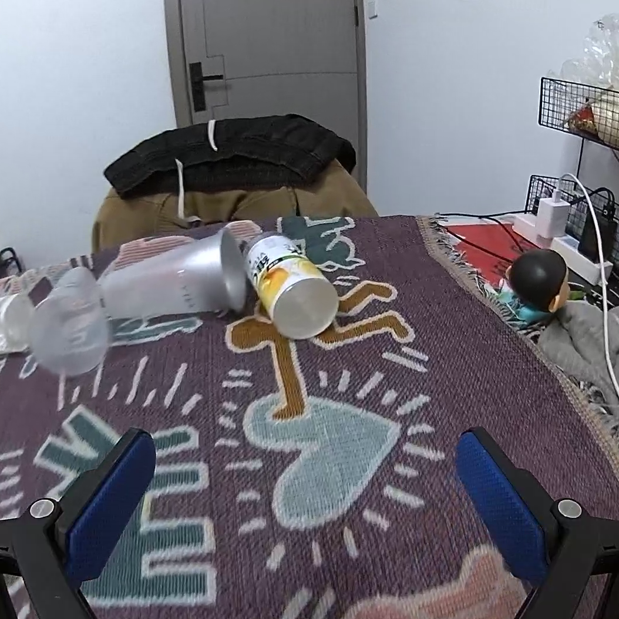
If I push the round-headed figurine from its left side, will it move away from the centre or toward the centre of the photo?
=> Away from the centre.
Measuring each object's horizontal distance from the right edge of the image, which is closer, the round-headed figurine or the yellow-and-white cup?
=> The round-headed figurine.
